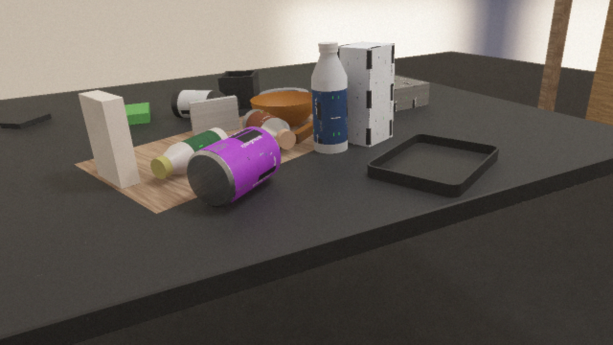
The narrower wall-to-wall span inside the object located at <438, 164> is 12.6cm.
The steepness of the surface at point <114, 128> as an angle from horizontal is 90°.
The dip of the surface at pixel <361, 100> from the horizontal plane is 90°.
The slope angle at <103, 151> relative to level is 90°.
